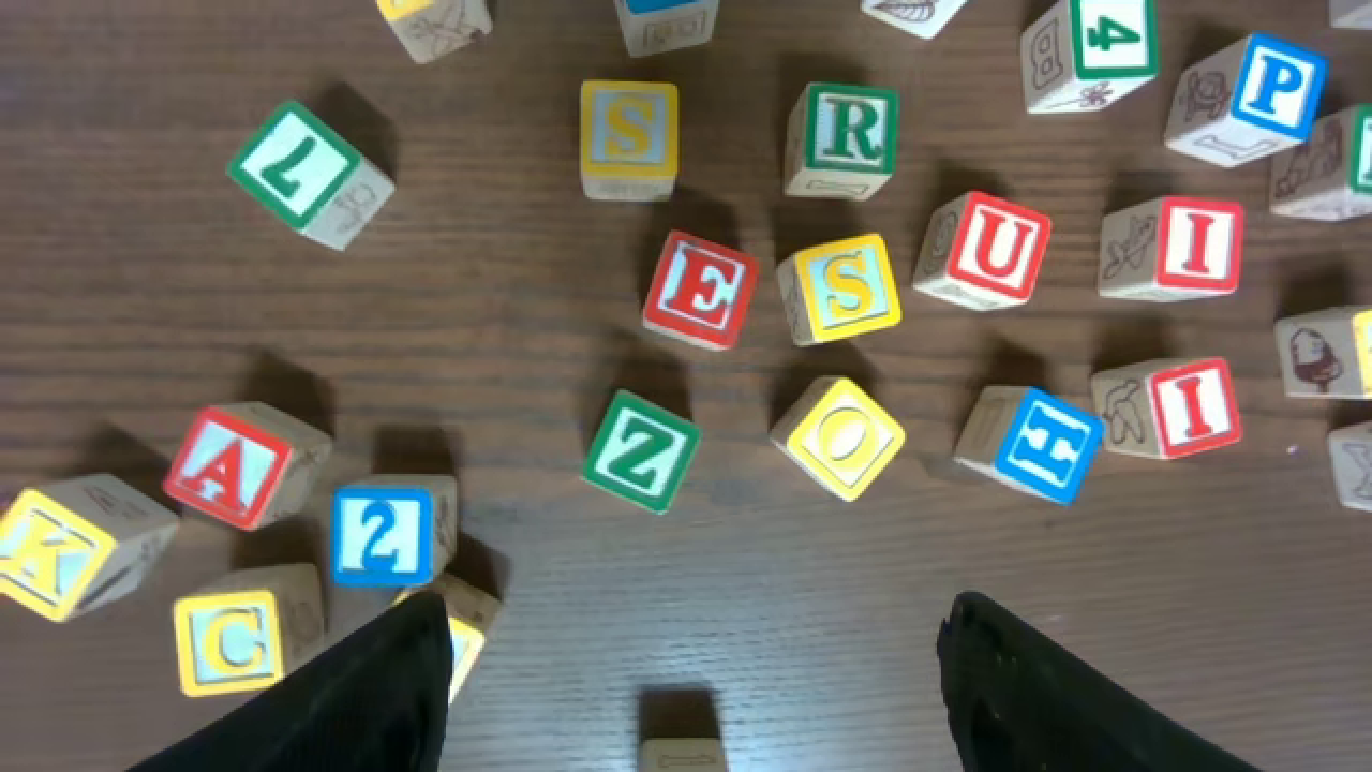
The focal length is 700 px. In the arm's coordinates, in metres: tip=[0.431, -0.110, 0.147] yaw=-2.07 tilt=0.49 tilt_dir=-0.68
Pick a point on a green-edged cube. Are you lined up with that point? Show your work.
Green-edged cube: at (646, 442)
Where the gripper would land: (649, 502)
Error right in the image ≈ -0.001 m
Error up in the image ≈ 0.019 m
Image right, in the arm's axes = (cos(yaw), sin(yaw)) = (cos(-2.07), sin(-2.07)) = (-0.479, -0.878)
Image up, in the arm's axes = (-sin(yaw), cos(yaw)) = (0.878, -0.479)
Move = error right × image right + error up × image up = -0.001 × (-0.479, -0.878) + 0.019 × (0.878, -0.479) = (0.017, -0.008) m
New position = tip + move = (0.431, -0.110) + (0.017, -0.008) = (0.448, -0.118) m
Length of the move = √(0.017² + (-0.008)²) = 0.019 m
Lined up (within 0.02 m)? 0.019 < 0.02, so yes
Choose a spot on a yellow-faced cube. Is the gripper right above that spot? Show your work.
Yellow-faced cube: at (841, 436)
Where the gripper would land: (649, 502)
Error right in the image ≈ 0.061 m
Error up in the image ≈ 0.021 m
Image right, in the arm's axes = (cos(yaw), sin(yaw)) = (cos(-2.07), sin(-2.07)) = (-0.479, -0.878)
Image up, in the arm's axes = (-sin(yaw), cos(yaw)) = (0.878, -0.479)
Move = error right × image right + error up × image up = 0.061 × (-0.479, -0.878) + 0.021 × (0.878, -0.479) = (-0.011, -0.064) m
New position = tip + move = (0.431, -0.110) + (-0.011, -0.064) = (0.420, -0.174) m
Length of the move = √((-0.011)² + (-0.064)²) = 0.065 m
Lined up (within 0.02 m)? 0.065 ≥ 0.02, so no
